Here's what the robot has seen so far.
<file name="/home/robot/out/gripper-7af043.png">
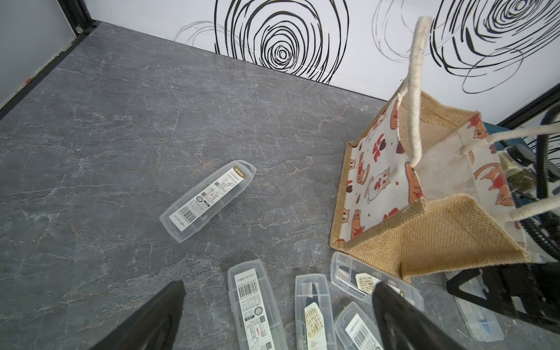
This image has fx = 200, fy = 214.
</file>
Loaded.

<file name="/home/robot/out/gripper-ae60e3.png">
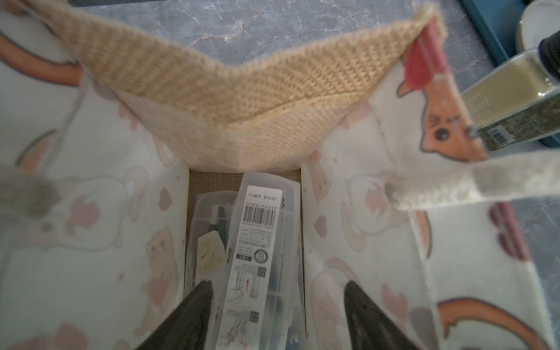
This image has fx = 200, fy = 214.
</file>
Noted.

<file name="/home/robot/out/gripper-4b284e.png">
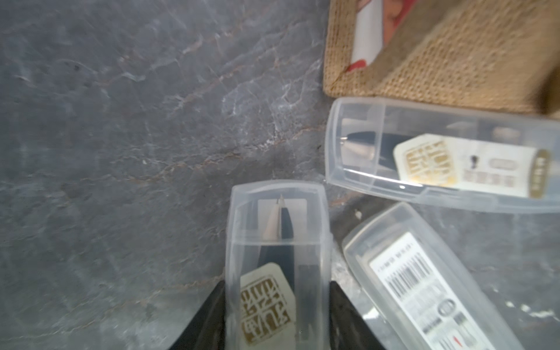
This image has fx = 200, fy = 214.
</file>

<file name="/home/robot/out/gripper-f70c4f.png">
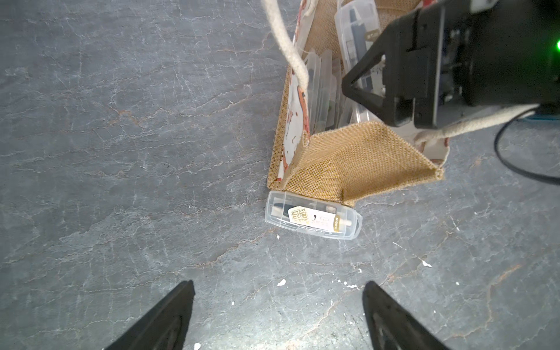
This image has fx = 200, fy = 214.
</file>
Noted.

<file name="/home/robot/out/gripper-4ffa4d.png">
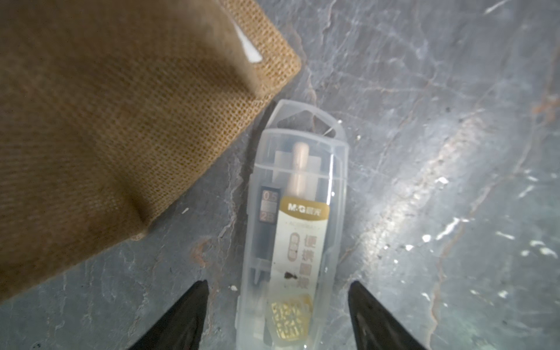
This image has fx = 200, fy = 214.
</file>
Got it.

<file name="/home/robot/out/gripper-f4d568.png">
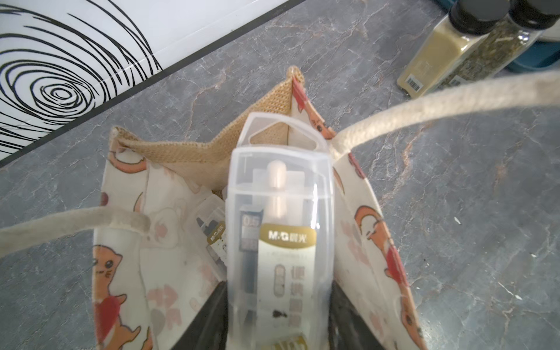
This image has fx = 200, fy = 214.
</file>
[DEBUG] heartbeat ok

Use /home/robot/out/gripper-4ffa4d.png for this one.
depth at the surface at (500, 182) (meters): 0.09
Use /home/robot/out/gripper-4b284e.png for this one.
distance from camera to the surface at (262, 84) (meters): 0.11
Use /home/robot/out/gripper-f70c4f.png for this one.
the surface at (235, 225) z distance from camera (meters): 0.26
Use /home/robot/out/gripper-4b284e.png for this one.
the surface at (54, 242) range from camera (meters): 0.11
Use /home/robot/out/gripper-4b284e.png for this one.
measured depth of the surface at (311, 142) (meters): 0.11
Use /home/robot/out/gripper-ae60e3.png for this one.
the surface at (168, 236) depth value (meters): 0.14
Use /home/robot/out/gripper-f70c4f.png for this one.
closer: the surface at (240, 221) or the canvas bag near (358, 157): canvas bag near (358, 157)
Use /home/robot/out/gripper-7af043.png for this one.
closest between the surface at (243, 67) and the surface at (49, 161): surface at (49, 161)
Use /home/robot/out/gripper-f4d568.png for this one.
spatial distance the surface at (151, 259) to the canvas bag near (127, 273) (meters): 0.02
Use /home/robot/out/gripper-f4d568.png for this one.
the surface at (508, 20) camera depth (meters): 0.19
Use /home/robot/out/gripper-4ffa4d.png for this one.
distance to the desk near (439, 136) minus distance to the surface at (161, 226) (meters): -0.03
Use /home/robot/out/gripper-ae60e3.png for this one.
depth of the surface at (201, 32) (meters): 0.23
